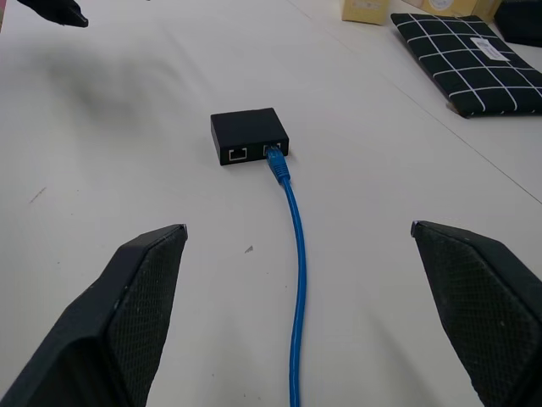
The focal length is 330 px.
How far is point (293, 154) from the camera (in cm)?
28.8
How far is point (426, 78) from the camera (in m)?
0.41
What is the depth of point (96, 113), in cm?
31.4
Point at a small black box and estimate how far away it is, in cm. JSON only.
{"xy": [243, 135], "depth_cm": 27.0}
